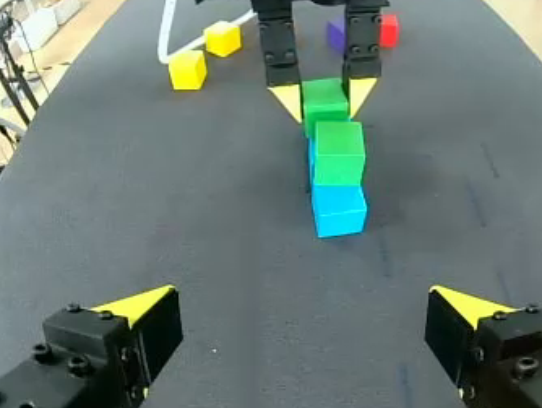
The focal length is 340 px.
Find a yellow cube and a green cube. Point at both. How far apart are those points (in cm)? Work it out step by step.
Yellow cube: pixel (187, 69), depth ≈ 31.7 cm
Green cube: pixel (339, 147), depth ≈ 20.4 cm
Gap across the image ≈ 16.9 cm
Depth gap = 31.7 − 20.4 = 11.3 cm
Total distance = √(gap across the image² + depth gap²) = √(16.9² + 11.3²) = 20.3 cm
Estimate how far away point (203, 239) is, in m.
0.23
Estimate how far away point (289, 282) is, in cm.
21.0
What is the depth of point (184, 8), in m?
0.47
